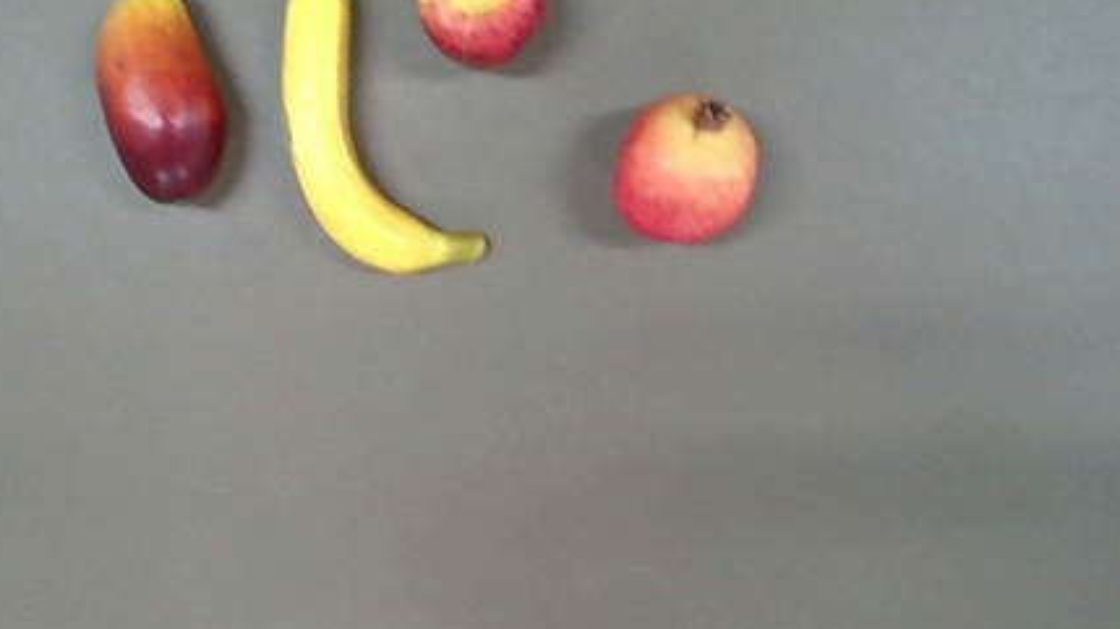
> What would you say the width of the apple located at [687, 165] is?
74 mm.
